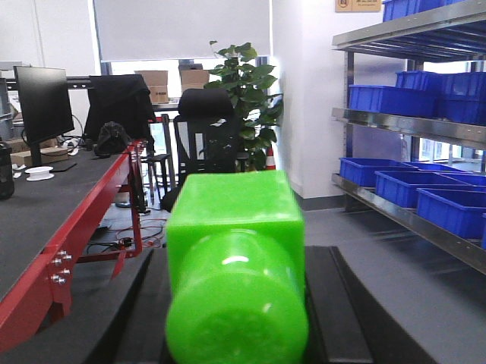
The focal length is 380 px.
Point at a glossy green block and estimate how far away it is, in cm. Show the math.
Pixel: (235, 225)
Edges: (169, 267), (304, 267)
Size in the image = 304 − 169 = 135 px
Real size ≈ 3.1 cm
Depth = focal length × real size / size in the image = 380 × 3.1 / 135 = 8.7 cm
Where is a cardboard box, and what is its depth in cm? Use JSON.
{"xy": [56, 155], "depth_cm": 191.4}
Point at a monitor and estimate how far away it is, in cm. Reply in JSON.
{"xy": [41, 86], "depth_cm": 164.3}
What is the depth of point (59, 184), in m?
1.507
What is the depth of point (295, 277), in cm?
8.2
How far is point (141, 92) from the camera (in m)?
2.376
